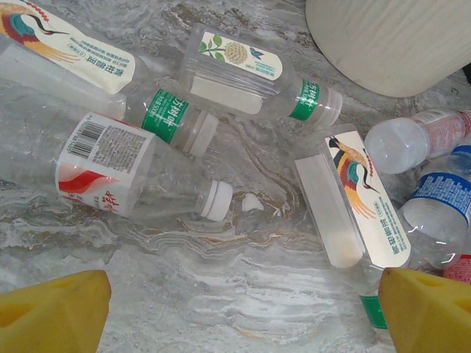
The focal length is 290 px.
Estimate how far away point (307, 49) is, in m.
0.370
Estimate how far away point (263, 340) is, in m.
0.239
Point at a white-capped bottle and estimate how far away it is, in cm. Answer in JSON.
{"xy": [399, 143], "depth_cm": 27.7}
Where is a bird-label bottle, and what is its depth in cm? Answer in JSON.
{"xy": [229, 73], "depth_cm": 25.4}
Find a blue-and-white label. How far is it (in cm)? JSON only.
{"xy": [447, 187], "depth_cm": 28.1}
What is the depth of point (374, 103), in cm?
37.0
